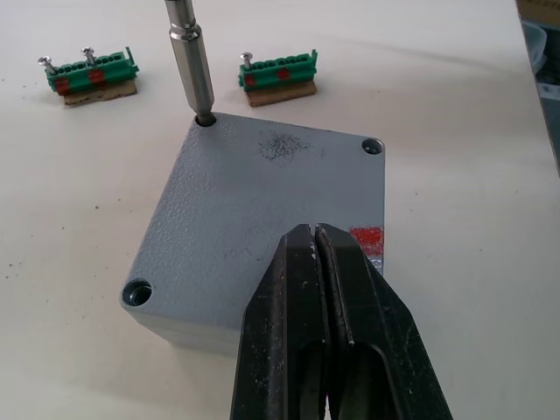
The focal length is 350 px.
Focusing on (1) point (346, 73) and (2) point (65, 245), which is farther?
(1) point (346, 73)

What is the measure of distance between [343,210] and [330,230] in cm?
1.9

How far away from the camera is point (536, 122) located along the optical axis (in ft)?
0.72

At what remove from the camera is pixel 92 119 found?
19.3 cm

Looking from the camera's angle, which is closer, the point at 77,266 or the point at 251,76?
the point at 77,266

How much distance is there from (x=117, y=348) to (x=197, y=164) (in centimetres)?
8.0

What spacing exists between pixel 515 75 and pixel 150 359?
286 mm

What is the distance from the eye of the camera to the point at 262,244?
102mm

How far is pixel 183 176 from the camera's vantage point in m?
0.11

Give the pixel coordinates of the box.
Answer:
[263, 262]

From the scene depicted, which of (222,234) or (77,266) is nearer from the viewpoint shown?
(222,234)

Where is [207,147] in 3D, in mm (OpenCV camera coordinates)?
(-25, -21, 119)

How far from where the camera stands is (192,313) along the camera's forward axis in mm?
91

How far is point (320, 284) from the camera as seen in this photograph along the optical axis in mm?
70

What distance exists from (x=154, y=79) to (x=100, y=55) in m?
0.04

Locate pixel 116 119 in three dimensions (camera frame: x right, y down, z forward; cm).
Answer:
(-9.2, -5.0, 19.4)

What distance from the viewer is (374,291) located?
0.07 meters

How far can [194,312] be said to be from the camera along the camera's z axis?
0.09 meters
